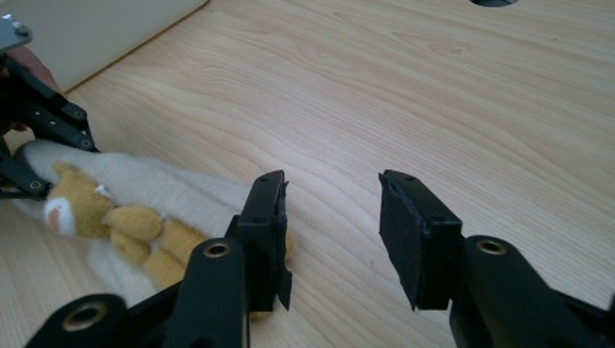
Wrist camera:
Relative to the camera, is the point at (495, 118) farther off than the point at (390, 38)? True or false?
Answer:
False.
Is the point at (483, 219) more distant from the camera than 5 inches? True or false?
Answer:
True.
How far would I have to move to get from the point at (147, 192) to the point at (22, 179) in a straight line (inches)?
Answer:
~2.8 inches.
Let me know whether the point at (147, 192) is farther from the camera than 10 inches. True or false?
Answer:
False.
